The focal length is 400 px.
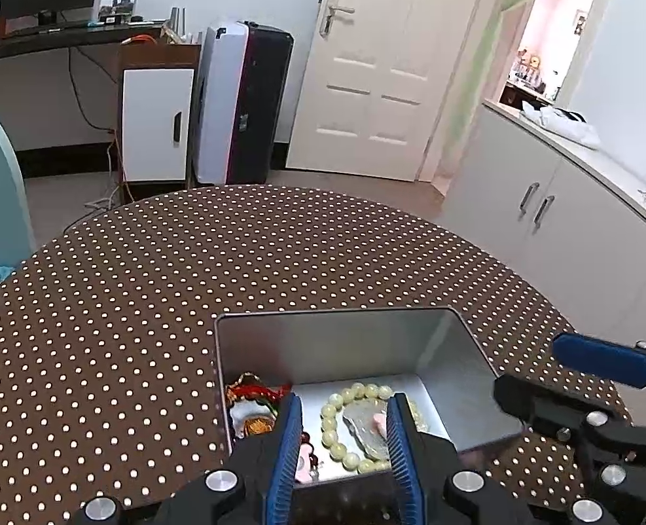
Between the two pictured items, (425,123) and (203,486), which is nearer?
(203,486)

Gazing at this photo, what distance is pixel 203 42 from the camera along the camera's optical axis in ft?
4.953

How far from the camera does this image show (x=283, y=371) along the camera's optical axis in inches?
9.31

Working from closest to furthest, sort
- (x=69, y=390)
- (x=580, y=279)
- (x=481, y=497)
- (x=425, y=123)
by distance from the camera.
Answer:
1. (x=481, y=497)
2. (x=69, y=390)
3. (x=580, y=279)
4. (x=425, y=123)

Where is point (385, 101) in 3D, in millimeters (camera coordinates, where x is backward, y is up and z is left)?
(-2110, 909, -339)

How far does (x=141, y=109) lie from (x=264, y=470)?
1.537m

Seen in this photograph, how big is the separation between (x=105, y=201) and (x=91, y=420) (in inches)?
69.03

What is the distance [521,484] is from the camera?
0.215 meters

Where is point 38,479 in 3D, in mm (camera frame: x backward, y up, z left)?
(-156, -113, 160)

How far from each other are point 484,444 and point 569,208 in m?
0.989

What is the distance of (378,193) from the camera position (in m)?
2.252

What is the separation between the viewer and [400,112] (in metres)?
2.170

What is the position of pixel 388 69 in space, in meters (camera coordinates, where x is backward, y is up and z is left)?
(-1.997, 1.058, -0.340)

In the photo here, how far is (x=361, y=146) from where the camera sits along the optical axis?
226.1 cm

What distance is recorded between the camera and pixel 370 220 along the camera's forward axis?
1.474 feet

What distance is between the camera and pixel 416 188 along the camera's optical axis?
245.2 cm

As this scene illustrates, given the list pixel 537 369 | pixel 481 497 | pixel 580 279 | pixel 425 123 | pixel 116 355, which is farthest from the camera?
pixel 425 123

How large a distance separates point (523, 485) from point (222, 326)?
218 millimetres

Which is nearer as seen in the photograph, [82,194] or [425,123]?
[82,194]

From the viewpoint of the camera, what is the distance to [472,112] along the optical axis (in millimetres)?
2265

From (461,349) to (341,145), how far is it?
2.123 m

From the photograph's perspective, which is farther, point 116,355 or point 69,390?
point 116,355

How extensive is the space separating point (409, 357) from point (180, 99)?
4.622 feet
